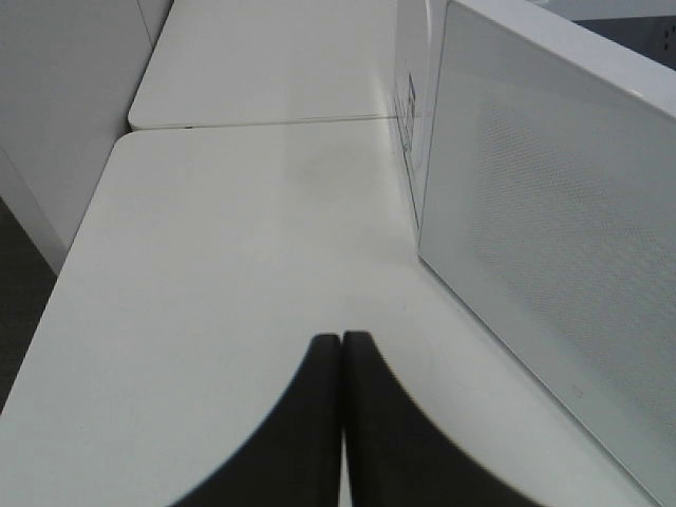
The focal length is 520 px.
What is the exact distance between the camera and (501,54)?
295 millimetres

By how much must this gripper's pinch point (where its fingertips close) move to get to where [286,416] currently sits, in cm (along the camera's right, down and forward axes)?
(-0.8, -0.2, -3.7)

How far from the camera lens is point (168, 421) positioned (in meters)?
0.406

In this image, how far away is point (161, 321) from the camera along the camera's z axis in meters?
0.469

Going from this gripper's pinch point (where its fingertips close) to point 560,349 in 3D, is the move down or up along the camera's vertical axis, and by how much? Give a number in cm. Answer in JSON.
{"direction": "down", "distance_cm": 5.1}

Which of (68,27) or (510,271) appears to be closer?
(510,271)

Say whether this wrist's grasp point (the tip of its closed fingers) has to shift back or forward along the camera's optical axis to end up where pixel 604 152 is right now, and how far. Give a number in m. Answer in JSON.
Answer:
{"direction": "forward", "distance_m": 0.143}

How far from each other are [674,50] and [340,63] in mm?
413

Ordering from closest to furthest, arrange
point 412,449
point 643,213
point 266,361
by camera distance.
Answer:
point 412,449, point 643,213, point 266,361

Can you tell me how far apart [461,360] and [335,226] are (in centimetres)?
18.7

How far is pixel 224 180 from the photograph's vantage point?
1.952 ft

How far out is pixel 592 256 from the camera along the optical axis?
30.2 centimetres

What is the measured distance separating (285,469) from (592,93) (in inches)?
9.69

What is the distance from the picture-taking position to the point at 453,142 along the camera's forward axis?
373 millimetres

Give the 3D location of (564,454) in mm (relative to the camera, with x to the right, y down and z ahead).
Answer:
(163, 160, 376)

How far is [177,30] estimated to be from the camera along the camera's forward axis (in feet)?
2.750

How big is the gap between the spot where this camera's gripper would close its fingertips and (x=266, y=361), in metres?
0.330

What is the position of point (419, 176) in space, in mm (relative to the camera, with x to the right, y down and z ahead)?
(76, -49, 474)

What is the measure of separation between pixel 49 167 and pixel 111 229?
8.4 centimetres

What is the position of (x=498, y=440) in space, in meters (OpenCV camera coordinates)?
(0.119, 0.154, 0.385)

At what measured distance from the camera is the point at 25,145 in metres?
0.468

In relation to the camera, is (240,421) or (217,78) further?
(217,78)

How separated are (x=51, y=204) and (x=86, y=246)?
0.054m

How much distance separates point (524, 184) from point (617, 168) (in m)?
0.068

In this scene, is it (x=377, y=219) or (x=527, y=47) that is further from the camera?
(x=377, y=219)

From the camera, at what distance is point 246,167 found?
1.993 feet

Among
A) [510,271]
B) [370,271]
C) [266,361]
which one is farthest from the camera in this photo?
[370,271]
